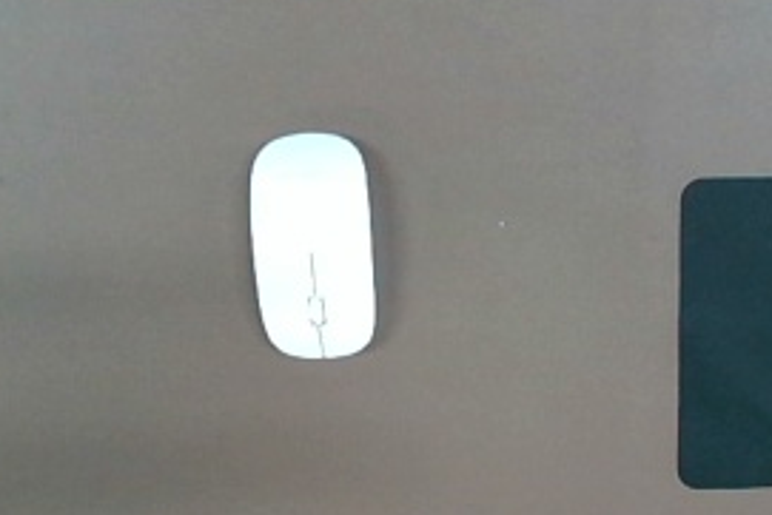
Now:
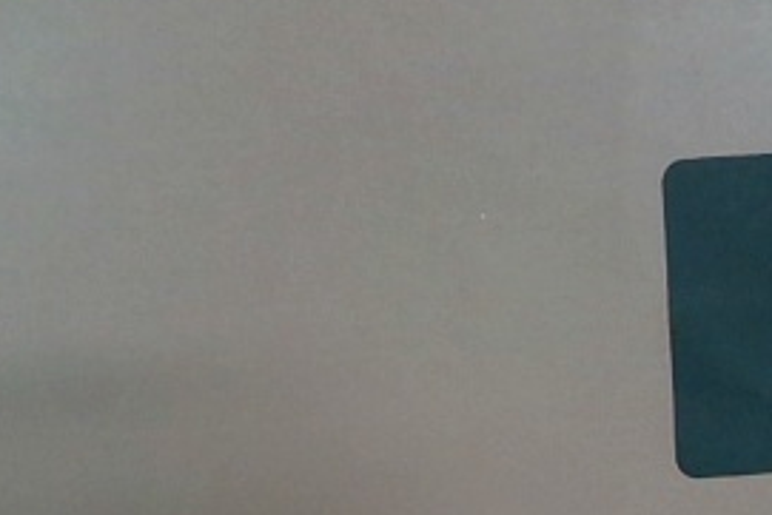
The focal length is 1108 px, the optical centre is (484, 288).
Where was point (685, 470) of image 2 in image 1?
[685, 481]
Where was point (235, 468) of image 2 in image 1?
[245, 458]
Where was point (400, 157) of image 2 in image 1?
[423, 162]
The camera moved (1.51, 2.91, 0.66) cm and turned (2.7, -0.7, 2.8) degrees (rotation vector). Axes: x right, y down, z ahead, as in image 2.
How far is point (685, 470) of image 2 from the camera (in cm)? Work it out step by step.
Match in image 1: (685, 481)
Lens distortion: small
Corrected for the turn = (685, 481) rotated by (-2.7, 0.7, -2.8) degrees = (712, 525)
Disparity in y = 525 - 470 = 55 px
Pixels from centre = 525 - 288 = 237 px
Depth = (focal length × move down - pixels from centre × move ahead) / disparity = (1108 × 2.91 - 237 × 0.66) / 55 = (3224.28 - 156.42) / 55 = 3067.86 / 55 = 55.8 cm
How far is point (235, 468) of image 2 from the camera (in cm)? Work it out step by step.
Match in image 1: (245, 458)
Lens distortion: small
Corrected for the turn = (245, 458) rotated by (-2.7, 0.7, -2.8) degrees = (267, 523)
Disparity in y = 523 - 468 = 55 px
Pixels from centre = 523 - 288 = 235 px
Depth = (focal length × move down - pixels from centre × move ahead) / disparity = (1108 × 2.91 - 235 × 0.66) / 55 = (3224.28 - 155.1) / 55 = 3069.18 / 55 = 55.8 cm
